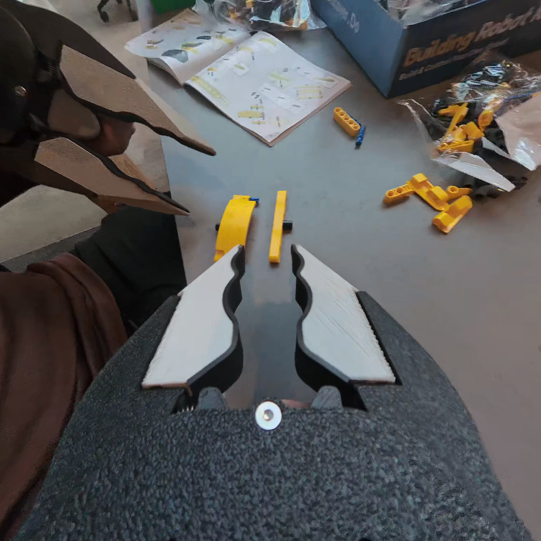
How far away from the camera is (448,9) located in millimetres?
195

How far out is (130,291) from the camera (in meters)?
0.299

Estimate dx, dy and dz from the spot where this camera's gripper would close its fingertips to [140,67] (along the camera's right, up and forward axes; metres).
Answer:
(-0.991, 1.531, 1.577)

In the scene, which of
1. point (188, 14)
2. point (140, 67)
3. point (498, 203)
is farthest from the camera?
point (140, 67)

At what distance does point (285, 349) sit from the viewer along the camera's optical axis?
0.160 metres

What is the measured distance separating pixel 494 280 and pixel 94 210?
61.29 inches

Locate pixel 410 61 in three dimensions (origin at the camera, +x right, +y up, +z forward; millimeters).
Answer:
(130, 195, 212)

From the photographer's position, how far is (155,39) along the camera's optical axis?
0.366 m

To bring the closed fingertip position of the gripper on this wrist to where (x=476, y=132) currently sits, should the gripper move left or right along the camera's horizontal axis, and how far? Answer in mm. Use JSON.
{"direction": "right", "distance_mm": 174}

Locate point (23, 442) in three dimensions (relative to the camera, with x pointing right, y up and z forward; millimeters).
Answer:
(-189, -131, 174)

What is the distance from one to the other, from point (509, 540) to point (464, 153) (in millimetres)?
234

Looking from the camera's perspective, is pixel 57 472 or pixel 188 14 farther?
pixel 188 14

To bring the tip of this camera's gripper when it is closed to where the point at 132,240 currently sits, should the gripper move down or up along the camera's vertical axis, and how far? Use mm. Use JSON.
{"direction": "up", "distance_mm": 31}

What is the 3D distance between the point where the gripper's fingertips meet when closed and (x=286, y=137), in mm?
157

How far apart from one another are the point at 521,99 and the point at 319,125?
0.165 meters

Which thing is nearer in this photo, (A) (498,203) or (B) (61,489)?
(B) (61,489)

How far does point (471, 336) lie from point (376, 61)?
0.278 m

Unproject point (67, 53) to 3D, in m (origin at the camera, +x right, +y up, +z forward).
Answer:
(-0.126, 0.134, 0.140)

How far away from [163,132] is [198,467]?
0.197 meters

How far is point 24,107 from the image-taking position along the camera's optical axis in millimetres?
142

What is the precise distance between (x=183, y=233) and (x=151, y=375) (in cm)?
16.9

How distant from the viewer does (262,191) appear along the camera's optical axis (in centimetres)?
21.9

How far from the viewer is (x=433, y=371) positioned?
0.065m

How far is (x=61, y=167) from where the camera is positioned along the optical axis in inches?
6.22

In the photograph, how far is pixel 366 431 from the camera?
0.161 feet

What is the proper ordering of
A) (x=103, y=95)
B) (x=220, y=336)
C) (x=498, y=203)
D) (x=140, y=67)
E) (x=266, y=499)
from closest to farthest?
(x=266, y=499) → (x=220, y=336) → (x=103, y=95) → (x=498, y=203) → (x=140, y=67)

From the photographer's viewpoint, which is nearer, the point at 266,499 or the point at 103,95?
the point at 266,499
